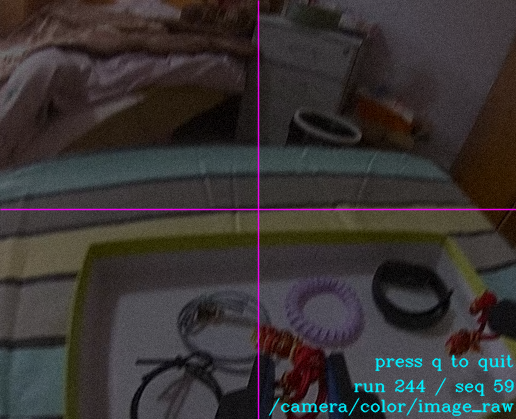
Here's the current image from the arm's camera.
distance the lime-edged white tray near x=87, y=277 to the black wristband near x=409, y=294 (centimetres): 23.0
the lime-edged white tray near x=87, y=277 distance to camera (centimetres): 17.9
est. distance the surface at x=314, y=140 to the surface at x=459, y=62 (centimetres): 92.7
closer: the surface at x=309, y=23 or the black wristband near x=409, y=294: black wristband near x=409, y=294
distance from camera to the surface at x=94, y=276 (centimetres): 18.9
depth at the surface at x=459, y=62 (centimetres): 128.0
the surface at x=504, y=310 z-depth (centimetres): 14.2
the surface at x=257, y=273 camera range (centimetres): 22.9
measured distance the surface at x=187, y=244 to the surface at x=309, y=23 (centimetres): 115.3
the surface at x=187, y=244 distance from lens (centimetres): 21.0
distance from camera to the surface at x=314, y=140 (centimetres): 106.0
